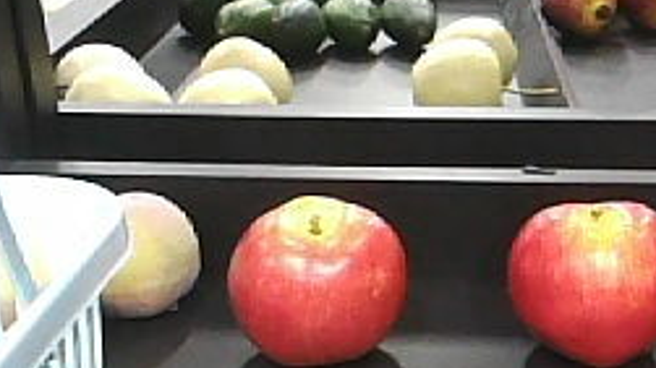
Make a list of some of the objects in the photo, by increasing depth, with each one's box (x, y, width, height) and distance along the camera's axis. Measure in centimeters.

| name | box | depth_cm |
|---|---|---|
| red apple | [227, 196, 181, 172] | 68.6 |
| peach | [99, 191, 102, 127] | 76.9 |

